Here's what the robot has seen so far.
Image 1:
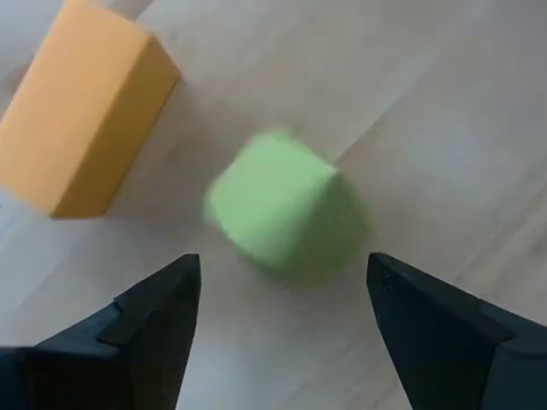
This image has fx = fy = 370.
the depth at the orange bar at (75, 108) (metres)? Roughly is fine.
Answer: 0.10
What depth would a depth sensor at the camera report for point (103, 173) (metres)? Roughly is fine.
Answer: 0.12
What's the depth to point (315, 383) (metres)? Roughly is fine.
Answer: 0.12
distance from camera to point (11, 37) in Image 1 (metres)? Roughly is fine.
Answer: 0.13
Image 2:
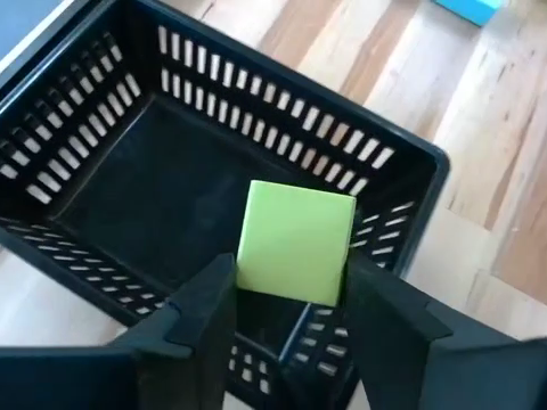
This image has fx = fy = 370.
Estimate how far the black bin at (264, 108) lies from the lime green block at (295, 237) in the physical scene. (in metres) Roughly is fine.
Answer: 0.08
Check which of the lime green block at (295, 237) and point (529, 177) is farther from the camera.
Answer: point (529, 177)
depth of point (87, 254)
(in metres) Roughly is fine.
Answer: 0.15
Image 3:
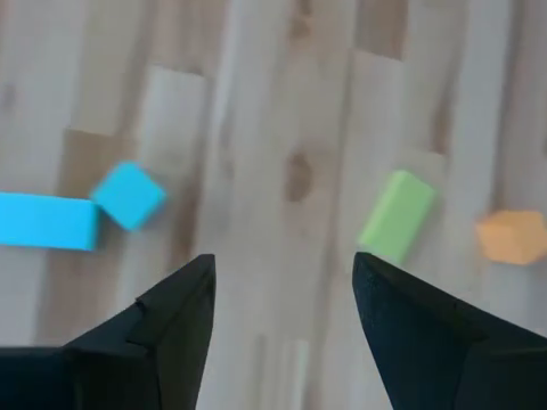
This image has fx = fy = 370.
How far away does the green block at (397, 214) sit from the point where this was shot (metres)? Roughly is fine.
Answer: 0.26
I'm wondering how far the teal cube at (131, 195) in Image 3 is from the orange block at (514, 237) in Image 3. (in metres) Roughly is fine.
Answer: 0.26
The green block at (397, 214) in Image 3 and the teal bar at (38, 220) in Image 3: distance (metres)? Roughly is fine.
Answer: 0.23
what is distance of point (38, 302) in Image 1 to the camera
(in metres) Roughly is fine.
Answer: 0.13
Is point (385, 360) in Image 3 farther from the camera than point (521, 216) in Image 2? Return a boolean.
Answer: false
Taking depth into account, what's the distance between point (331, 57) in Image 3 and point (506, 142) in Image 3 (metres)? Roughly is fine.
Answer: 0.16
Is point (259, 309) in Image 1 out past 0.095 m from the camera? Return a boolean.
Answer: true
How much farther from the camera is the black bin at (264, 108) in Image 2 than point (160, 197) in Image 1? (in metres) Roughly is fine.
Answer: 0.04
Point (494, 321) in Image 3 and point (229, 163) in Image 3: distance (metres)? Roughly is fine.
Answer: 0.20
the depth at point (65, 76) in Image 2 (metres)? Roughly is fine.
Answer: 0.14
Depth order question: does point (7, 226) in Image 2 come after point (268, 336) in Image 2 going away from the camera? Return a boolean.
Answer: false
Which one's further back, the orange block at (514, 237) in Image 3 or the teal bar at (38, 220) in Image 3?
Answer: orange block
